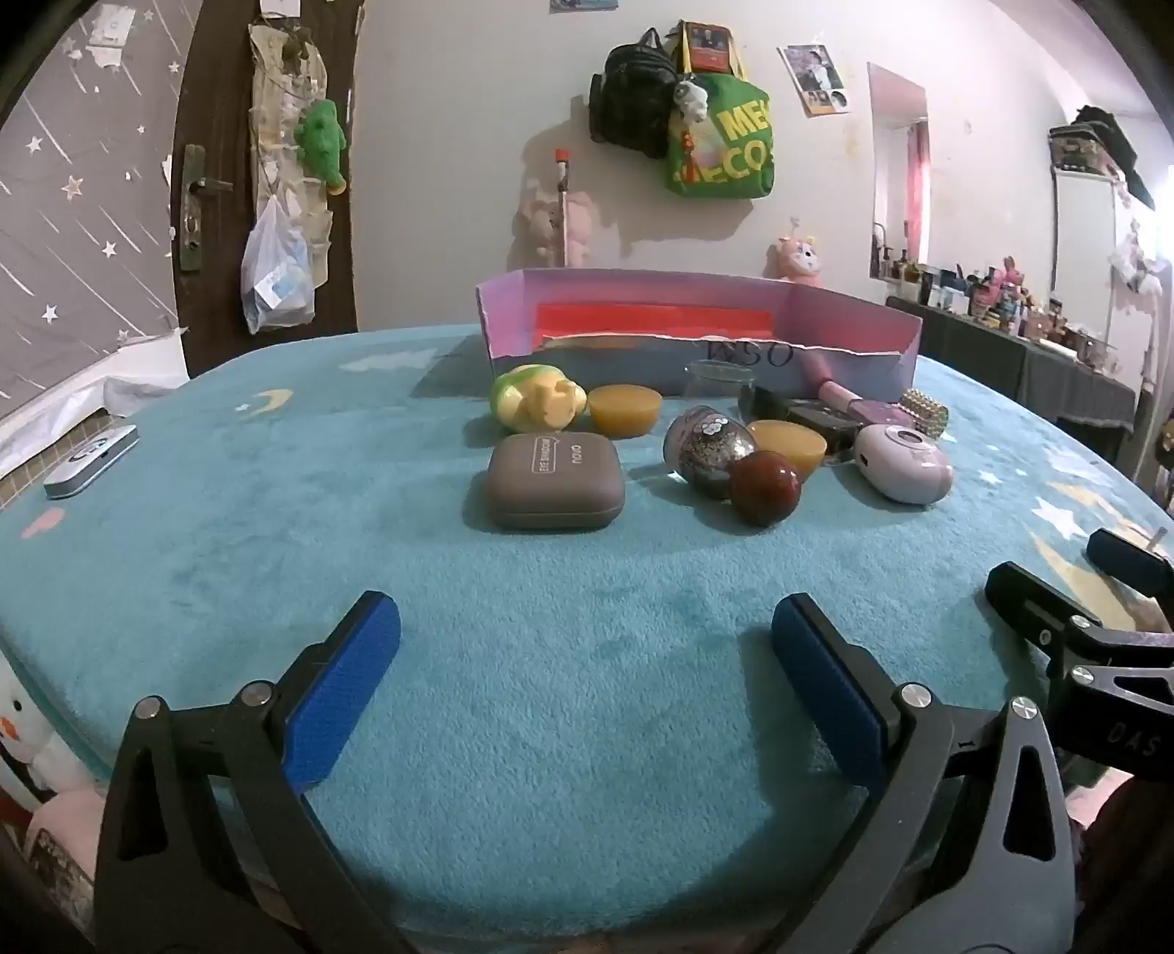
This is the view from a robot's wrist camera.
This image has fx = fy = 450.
[request] Give me the depth of the grey case at [544, 481]. [inches]
[reply] The camera is 5.9 inches from the grey case at [544, 481].
[request] Please tell me the depth of the dark red ball as seen from the camera. [inches]
[reply] About 5.7 inches.
[request] How wide is the grey case at [544, 481] from the gripper's point of view in inches?
[reply] It measures about 1.8 inches.
[request] whats closer to the camera the pink box or the yellow-green toy at [532, 395]
[reply] I'd say the yellow-green toy.
